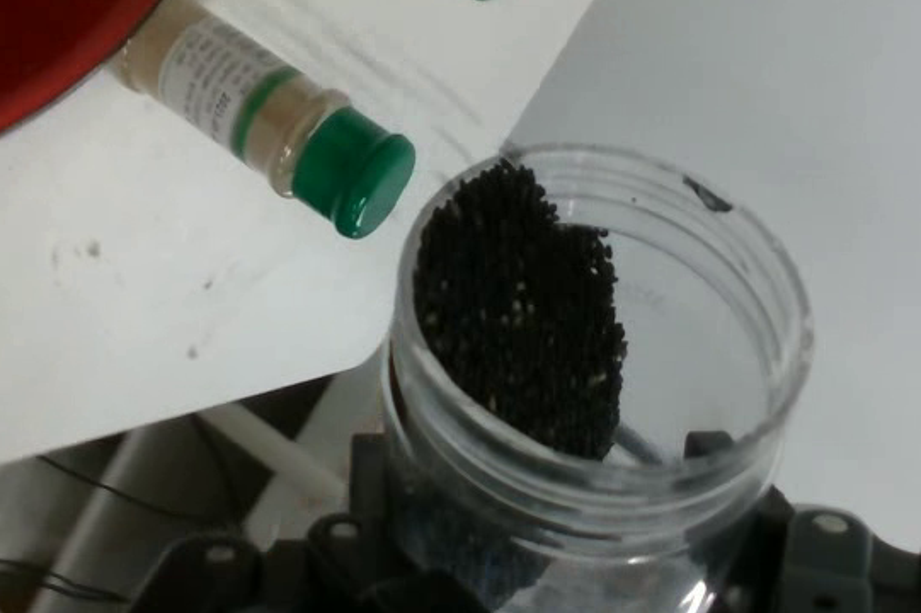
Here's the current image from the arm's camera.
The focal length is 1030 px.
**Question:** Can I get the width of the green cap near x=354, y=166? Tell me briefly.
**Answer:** The green cap near x=354, y=166: about 0.034 meters.

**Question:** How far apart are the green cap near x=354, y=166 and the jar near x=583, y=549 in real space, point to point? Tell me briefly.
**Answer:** I get 0.182 meters.

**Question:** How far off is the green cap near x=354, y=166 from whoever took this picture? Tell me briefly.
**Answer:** Around 0.306 meters.

